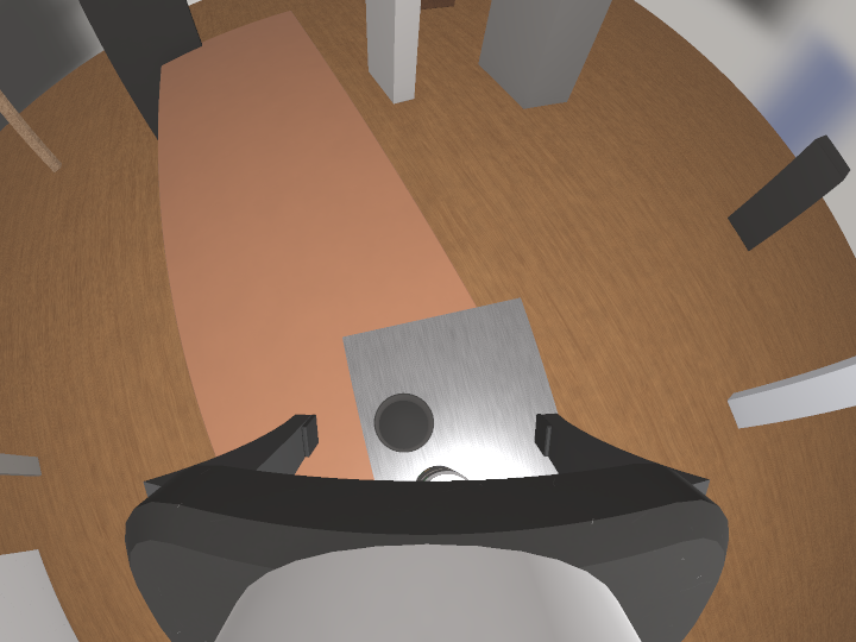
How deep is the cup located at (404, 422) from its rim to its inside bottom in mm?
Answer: 63 mm
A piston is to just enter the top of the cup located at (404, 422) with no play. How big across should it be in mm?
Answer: 76 mm
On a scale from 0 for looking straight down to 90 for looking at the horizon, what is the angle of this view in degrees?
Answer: 19°
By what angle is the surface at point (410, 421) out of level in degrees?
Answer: 0°
